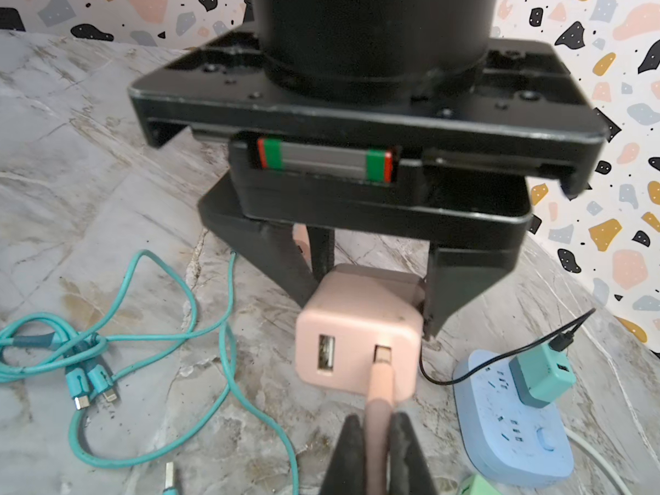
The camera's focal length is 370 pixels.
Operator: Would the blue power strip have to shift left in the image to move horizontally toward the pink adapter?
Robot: Yes
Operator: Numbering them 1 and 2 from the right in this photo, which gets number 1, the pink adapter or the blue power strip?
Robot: The blue power strip
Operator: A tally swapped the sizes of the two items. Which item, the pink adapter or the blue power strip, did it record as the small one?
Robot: The blue power strip
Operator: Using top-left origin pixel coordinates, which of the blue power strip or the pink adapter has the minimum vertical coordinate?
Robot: The pink adapter
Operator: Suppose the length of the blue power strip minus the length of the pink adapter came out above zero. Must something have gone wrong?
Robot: No
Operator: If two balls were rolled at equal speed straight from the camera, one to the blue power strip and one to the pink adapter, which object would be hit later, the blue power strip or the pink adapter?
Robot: The blue power strip
